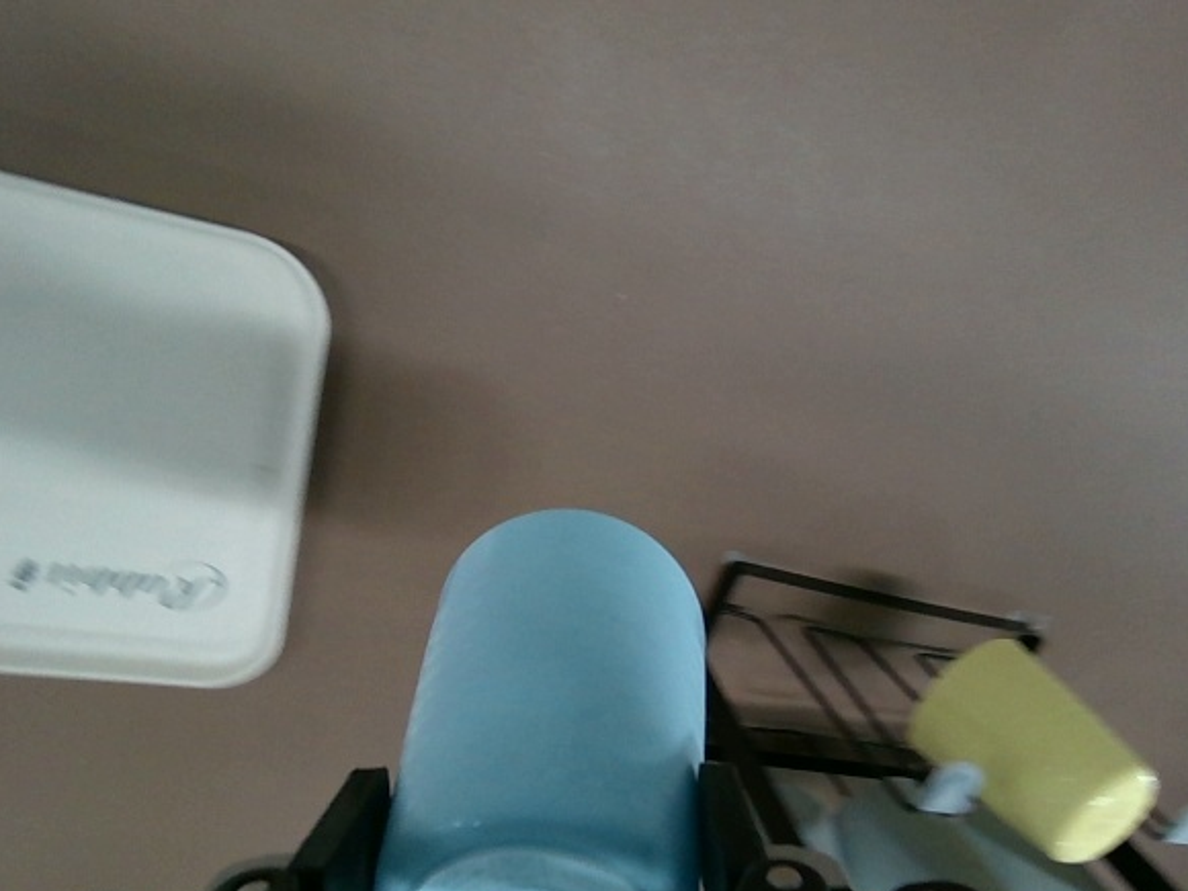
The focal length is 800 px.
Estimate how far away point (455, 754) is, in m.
0.134
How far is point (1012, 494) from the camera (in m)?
0.456
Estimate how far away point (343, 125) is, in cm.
30.2
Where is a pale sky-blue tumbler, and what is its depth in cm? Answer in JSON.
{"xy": [539, 859], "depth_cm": 11.9}
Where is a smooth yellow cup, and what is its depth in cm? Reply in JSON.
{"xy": [1068, 783], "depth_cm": 34.6}
